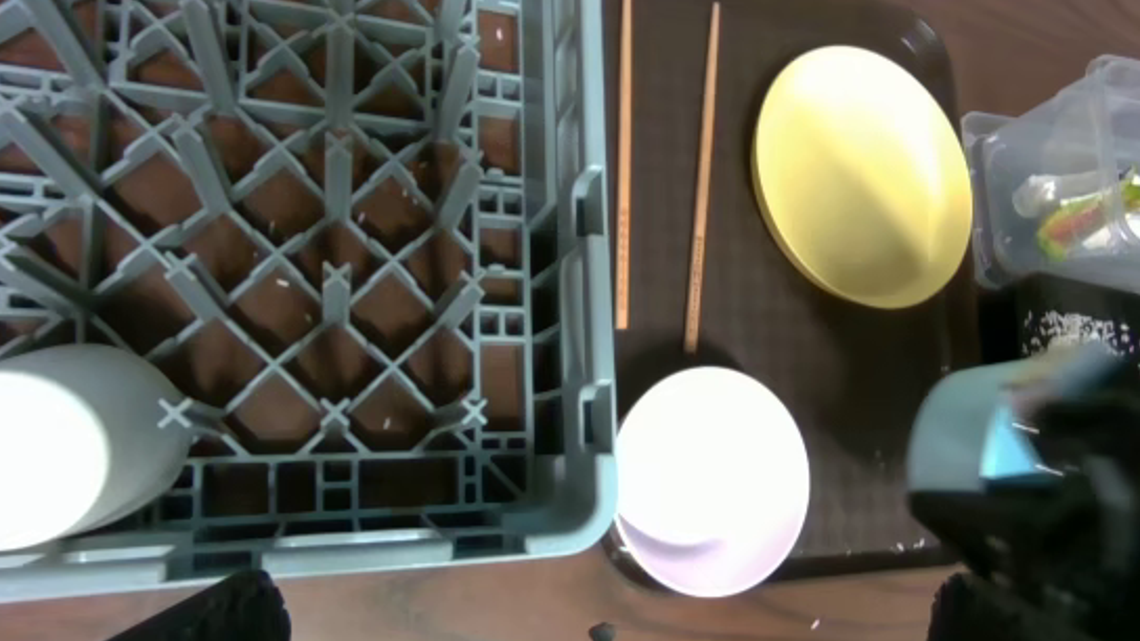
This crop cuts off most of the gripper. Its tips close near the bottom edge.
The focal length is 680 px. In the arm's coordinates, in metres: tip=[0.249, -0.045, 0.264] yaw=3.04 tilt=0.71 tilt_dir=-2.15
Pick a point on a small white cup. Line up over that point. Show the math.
Small white cup: pixel (51, 451)
Spot straight below the gripper: (415, 527)
Gap right in the image ≈ -0.117 m
Gap up in the image ≈ 0.026 m
Image right, in the arm's axes = (cos(yaw), sin(yaw)) = (cos(3.04), sin(3.04)) = (-0.995, 0.101)
Image up, in the arm's axes = (-sin(yaw), cos(yaw)) = (-0.101, -0.995)
Move = gap right * image right + gap up * image up = -0.117 * (-0.995, 0.101) + 0.026 * (-0.101, -0.995) = (0.114, -0.038) m
Goal = tip + move = (0.249, -0.045) + (0.114, -0.038) = (0.363, -0.083) m
Distance to move = sqrt(0.114^2 + (-0.038)^2) = 0.120 m
Already lined up (within 0.02 m)? 0.120 >= 0.02, so no
